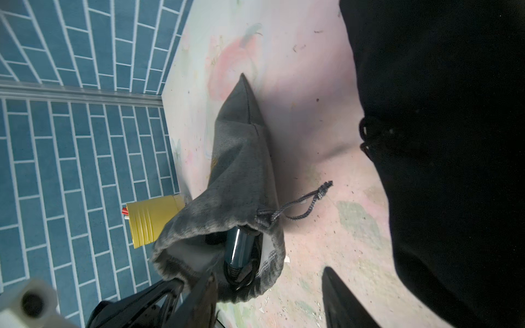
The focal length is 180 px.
1. How far away is the grey pouch from the hand's fingertips? Tell me briefly.
About 7.2 centimetres.
